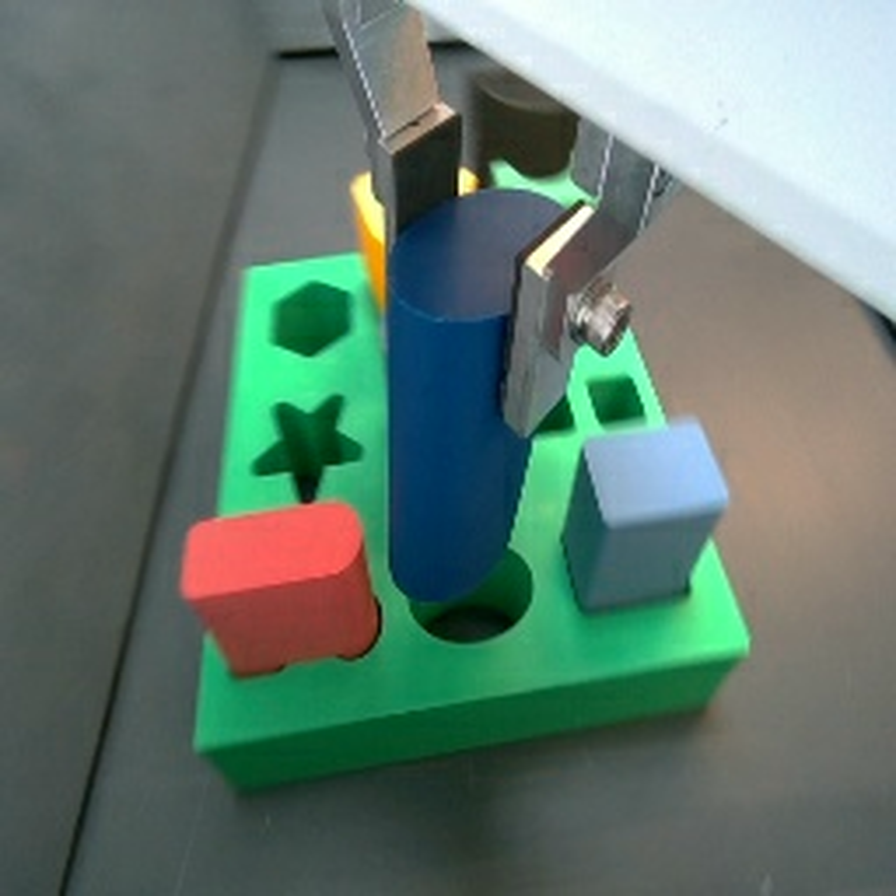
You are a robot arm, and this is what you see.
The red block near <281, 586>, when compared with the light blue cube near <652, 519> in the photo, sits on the left.
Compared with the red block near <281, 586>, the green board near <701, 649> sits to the right in the photo.
